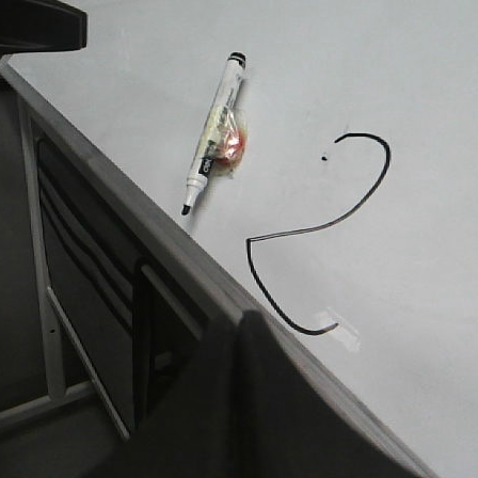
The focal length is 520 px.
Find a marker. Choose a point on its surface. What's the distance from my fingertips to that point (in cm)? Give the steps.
Where the fingertips would meet: pixel (240, 352), depth ≈ 11.7 cm
Marker: pixel (227, 91), depth ≈ 39.1 cm
Forward = object depth − fingertip depth = 39.1 − 11.7 = 27.4 cm
Right of the fingertips ≈ -0.8 cm
Down from the fingertips ≈ -12.1 cm
Straight-line distance = √(forward² + right² + down²) = √(27.4² + (-0.8)² + (-12.1)²) = 30.0 cm
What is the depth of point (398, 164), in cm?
30.1
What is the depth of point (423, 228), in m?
0.275
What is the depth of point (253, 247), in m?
0.339
